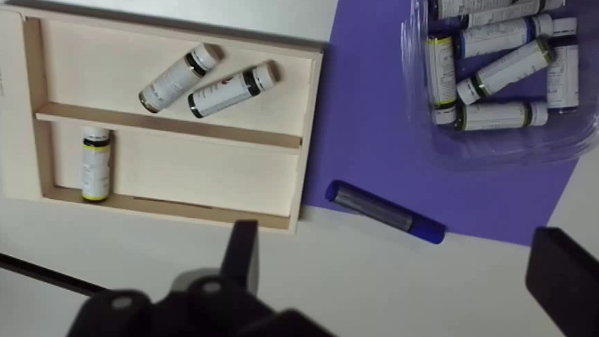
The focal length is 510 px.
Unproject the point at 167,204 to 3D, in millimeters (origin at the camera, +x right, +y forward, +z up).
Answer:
(-133, 509, -37)

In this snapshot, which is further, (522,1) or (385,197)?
(385,197)

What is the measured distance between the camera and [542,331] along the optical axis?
57.2 cm

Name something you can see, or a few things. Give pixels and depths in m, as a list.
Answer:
- blue marker (375, 207): 0.495 m
- light-wood tray (7, 106): 0.457 m
- purple sheet (368, 72): 0.458 m

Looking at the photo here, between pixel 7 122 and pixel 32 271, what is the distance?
18.8 centimetres

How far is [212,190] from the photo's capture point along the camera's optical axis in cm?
50.8

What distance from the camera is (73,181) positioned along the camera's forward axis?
509mm

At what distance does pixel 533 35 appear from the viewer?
1.369 feet

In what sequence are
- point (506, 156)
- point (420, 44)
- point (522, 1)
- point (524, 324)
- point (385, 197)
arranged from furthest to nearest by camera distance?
point (524, 324) → point (385, 197) → point (506, 156) → point (420, 44) → point (522, 1)

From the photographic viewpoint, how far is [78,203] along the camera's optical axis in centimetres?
49.5

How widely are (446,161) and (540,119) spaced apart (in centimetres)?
9.0

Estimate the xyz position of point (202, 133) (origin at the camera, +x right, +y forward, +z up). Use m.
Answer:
(-0.090, 0.472, 0.033)

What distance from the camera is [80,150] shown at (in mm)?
495

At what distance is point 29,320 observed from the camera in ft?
1.929

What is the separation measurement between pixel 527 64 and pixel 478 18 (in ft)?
0.180

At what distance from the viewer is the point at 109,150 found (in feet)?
1.577

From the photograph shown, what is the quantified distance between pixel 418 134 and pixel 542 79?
116 mm

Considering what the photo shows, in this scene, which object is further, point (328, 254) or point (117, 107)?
point (328, 254)
